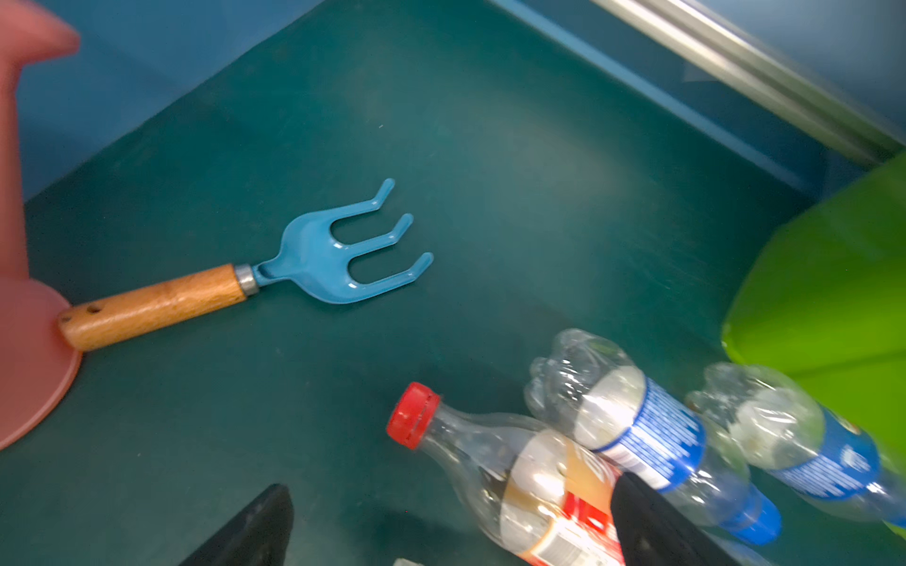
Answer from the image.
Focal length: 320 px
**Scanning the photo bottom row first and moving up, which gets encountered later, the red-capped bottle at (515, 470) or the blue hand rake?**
The blue hand rake

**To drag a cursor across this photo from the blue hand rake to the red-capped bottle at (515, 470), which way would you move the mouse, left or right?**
Right

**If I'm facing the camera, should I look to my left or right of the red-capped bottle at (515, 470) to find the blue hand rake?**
Right

